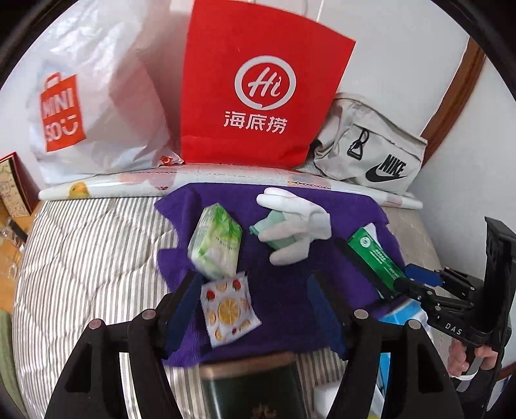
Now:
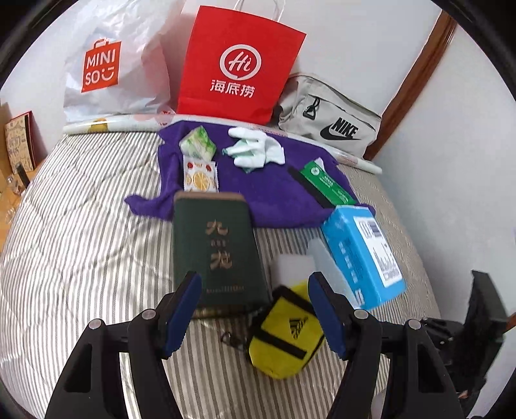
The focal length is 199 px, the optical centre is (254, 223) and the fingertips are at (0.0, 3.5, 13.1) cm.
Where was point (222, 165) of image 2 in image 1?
[252, 253]
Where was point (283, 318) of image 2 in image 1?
out of view
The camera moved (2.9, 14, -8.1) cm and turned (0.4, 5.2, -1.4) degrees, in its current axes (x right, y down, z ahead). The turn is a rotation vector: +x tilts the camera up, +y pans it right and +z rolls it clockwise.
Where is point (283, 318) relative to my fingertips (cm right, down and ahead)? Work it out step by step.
Same point in image 1: out of view, so can't triangulate
Depth ≈ 17.4 cm
Right of the camera ≈ 2.7 cm
Down from the camera ≈ 9.2 cm
Offset = (right, down, depth) − fingertips = (2.7, 9.2, 17.4) − (0.0, 3.5, 13.1) = (2.7, 5.7, 4.3) cm
Would closing now pinch that exact spot? no
